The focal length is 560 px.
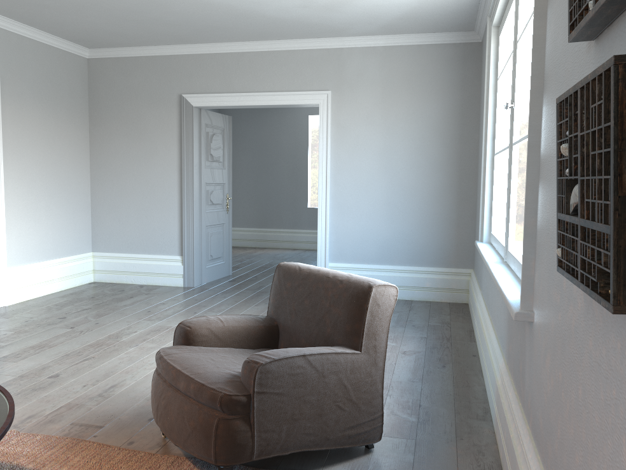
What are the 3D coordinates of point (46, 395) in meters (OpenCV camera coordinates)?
(-1.53, 0.92, 3.24)

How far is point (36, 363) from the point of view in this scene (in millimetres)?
3792

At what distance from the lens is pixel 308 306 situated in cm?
276

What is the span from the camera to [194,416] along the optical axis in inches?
87.2

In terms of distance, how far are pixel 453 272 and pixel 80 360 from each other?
370cm

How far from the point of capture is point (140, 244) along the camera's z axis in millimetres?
6692

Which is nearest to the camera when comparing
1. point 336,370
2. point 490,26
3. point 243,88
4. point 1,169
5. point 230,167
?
point 336,370

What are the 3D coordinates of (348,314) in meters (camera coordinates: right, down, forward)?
(0.16, 0.36, 2.52)

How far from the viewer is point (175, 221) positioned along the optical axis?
657cm

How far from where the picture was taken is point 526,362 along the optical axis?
2.17m

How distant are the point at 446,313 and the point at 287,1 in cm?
316

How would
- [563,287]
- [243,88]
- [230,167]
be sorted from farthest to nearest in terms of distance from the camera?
[230,167] > [243,88] > [563,287]

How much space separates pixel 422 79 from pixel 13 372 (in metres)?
4.50

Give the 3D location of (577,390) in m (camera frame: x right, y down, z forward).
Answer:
(0.64, 0.38, 1.37)

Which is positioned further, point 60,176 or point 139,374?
point 60,176

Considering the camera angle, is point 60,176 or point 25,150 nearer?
point 25,150

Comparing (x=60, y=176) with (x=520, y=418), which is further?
(x=60, y=176)

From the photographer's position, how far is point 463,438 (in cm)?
275

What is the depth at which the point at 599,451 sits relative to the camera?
1.17 m

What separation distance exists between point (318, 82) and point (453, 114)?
4.82ft

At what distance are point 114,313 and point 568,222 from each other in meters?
4.69

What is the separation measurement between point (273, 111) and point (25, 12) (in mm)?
5533

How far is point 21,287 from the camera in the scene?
18.6 ft
